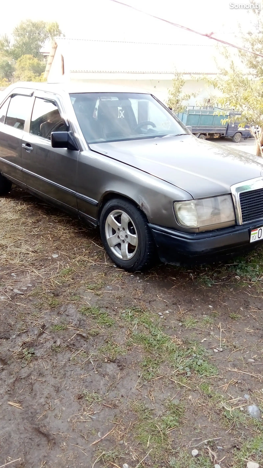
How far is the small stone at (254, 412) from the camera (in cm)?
197.3
